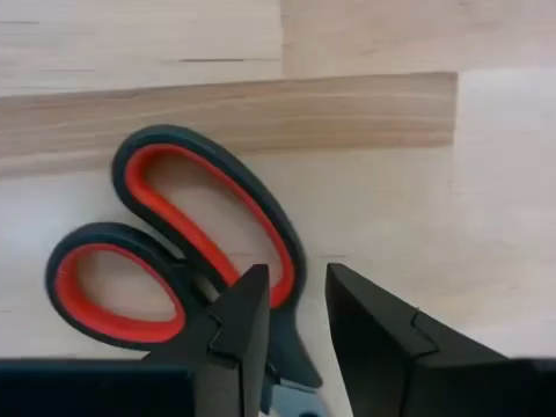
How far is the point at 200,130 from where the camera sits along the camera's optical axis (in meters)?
0.117

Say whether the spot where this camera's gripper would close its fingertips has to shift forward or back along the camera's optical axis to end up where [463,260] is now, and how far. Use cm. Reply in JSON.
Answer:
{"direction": "forward", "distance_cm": 2.5}

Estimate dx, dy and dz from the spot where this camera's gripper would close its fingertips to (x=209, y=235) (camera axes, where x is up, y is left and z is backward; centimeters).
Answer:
(1.2, 2.8, -0.8)

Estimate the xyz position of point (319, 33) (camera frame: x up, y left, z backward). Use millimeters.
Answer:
(53, -12, -113)

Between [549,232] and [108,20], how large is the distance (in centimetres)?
16.1

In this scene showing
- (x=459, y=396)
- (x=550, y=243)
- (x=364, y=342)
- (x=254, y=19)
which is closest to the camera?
(x=459, y=396)

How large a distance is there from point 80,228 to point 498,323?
0.151 m

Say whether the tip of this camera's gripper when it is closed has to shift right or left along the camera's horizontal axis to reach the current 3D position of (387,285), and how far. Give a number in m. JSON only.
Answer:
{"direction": "right", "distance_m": 0.033}

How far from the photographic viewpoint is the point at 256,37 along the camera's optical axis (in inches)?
4.41

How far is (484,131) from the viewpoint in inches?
4.88

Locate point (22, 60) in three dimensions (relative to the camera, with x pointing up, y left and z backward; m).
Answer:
(0.044, 0.076, -0.109)

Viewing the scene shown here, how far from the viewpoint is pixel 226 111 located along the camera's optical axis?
0.382 ft

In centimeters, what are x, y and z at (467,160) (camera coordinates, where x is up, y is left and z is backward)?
(1.6, -6.2, -12.6)

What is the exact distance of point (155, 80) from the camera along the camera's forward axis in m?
0.113

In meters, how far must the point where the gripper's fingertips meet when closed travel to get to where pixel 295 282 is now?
0.008

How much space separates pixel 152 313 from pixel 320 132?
83 millimetres

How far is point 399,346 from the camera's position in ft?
0.205

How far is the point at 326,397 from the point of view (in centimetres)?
14.4

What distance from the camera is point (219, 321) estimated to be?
0.228 feet

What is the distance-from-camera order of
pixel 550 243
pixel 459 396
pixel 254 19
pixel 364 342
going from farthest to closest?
pixel 550 243
pixel 254 19
pixel 364 342
pixel 459 396

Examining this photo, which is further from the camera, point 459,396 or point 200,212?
point 200,212

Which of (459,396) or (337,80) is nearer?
(459,396)

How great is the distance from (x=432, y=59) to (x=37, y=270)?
14.6 centimetres

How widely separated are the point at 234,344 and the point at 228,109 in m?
0.077

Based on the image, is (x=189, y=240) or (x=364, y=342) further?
(x=189, y=240)

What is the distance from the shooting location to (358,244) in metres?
0.130

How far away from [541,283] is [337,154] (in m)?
0.090
